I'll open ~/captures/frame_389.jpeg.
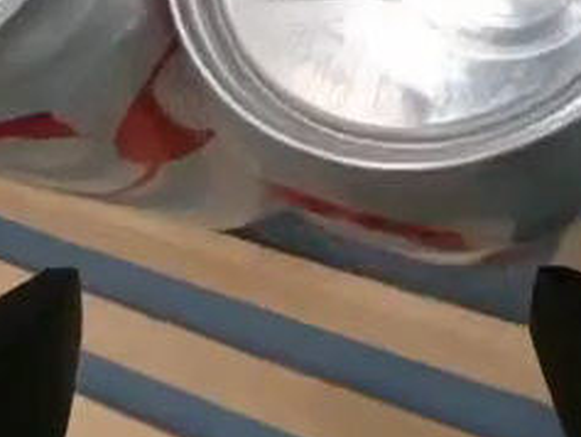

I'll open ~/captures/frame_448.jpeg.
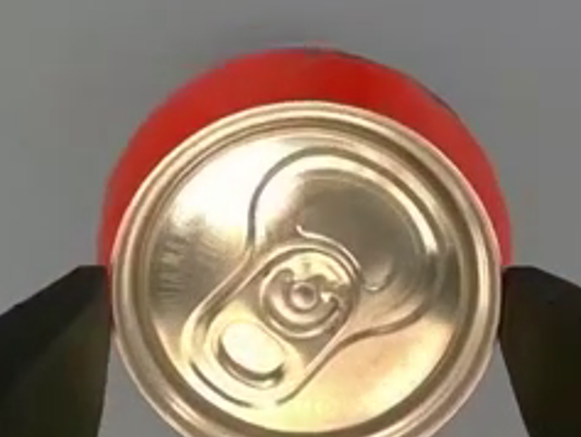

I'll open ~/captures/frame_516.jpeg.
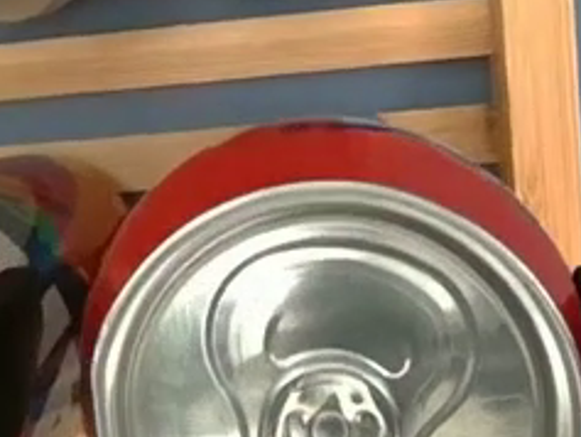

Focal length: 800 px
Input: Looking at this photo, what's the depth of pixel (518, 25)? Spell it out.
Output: one hundred ninety-eight millimetres
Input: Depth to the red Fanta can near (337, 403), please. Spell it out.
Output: ninety-three millimetres
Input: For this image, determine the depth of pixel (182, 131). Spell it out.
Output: two hundred sixteen millimetres
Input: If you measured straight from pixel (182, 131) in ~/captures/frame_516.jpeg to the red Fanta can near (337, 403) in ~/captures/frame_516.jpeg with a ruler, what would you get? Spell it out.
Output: one hundred thirty-five millimetres
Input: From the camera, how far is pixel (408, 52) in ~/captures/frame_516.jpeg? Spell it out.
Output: two hundred ten millimetres
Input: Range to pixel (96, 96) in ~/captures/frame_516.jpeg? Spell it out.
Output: two hundred sixteen millimetres
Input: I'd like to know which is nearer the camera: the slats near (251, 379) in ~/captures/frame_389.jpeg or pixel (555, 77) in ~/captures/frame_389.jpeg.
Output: pixel (555, 77) in ~/captures/frame_389.jpeg
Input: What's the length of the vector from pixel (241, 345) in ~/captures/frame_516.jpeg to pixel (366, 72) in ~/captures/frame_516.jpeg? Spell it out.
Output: one hundred thirty-three millimetres
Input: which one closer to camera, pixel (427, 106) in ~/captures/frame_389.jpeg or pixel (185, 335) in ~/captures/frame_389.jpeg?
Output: pixel (427, 106) in ~/captures/frame_389.jpeg
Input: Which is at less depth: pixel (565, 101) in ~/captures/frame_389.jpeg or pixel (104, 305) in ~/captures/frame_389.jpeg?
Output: pixel (565, 101) in ~/captures/frame_389.jpeg
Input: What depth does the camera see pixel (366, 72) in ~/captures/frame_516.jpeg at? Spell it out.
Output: two hundred twelve millimetres
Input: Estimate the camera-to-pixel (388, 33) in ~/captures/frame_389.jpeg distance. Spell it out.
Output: ninety millimetres
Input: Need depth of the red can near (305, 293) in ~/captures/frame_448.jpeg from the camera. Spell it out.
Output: one hundred twenty-one millimetres
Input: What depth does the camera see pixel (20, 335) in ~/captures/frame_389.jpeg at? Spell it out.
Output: eighty-three millimetres
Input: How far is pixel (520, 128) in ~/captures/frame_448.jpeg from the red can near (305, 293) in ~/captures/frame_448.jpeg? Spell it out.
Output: one hundred fifty-seven millimetres
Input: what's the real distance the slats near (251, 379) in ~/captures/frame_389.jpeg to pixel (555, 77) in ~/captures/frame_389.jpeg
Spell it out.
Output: one hundred fifty-two millimetres
